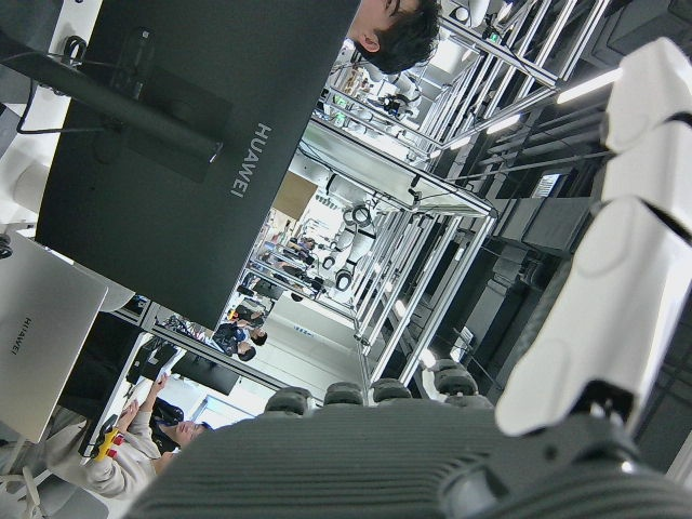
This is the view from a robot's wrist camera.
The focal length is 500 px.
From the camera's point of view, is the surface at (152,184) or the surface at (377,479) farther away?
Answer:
the surface at (152,184)
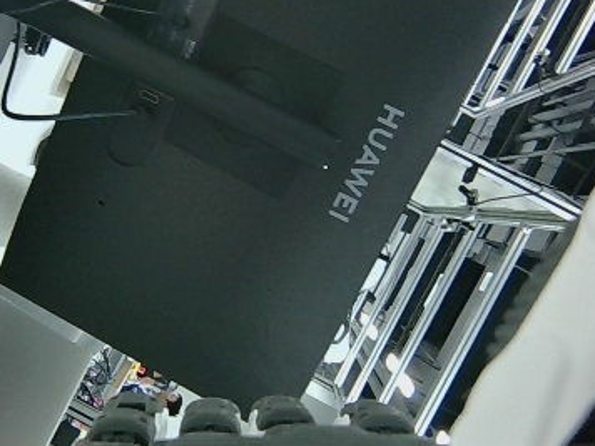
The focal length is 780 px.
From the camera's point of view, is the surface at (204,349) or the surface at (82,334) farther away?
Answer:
the surface at (82,334)
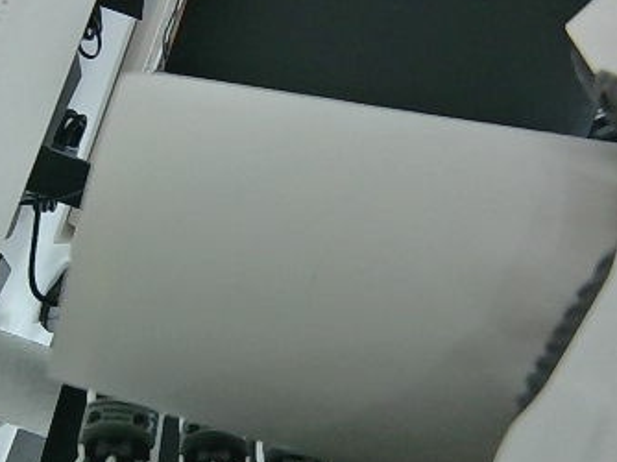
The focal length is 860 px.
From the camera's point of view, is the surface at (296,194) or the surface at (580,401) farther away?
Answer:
the surface at (296,194)
